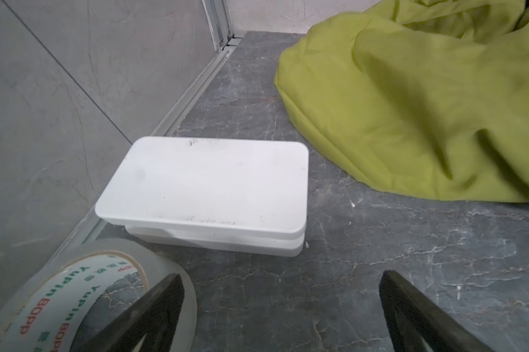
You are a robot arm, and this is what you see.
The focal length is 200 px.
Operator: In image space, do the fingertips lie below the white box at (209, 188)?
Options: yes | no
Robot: yes
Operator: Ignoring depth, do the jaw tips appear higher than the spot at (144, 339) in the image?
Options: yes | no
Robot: yes
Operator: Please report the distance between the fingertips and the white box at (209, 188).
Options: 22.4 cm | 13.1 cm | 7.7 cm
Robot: 7.7 cm
